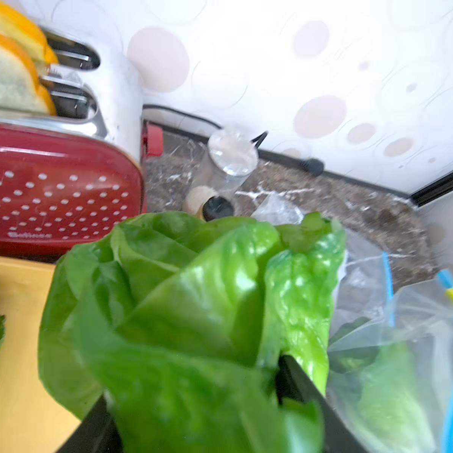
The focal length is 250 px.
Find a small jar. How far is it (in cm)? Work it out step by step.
Position in the image: (228, 164)
Endpoints: (199, 165), (243, 183)
Size in the image = sqrt((243 - 199)**2 + (183 - 165)**2) = 48 px
True size ~ 6.2 cm
Depth = focal length * true size / size in the image = 250 * 6.2 / 48 = 32.3 cm
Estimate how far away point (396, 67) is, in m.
0.44
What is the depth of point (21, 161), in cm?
20.6
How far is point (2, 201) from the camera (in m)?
0.24
